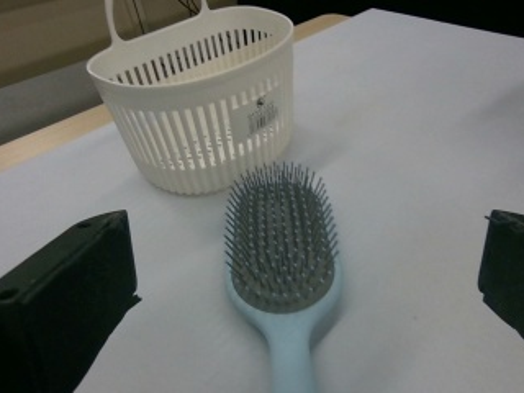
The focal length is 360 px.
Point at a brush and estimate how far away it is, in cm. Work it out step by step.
Position in the image: (284, 285)
Opposite edges: (226, 278), (341, 278)
Span in the image = 341 - 226 = 115 px
Physical span: about 7.0 cm
Distance = focal length * physical span / span in the image = 360 * 7.0 / 115 = 21.9 cm
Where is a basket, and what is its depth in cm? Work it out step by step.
Position in the image: (226, 123)
Opposite edges: (102, 97), (292, 97)
Span in the image = 292 - 102 = 190 px
Physical span: about 13.9 cm
Distance = focal length * physical span / span in the image = 360 * 13.9 / 190 = 26.3 cm
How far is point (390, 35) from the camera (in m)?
0.533
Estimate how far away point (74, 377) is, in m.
0.067
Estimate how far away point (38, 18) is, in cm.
131.8
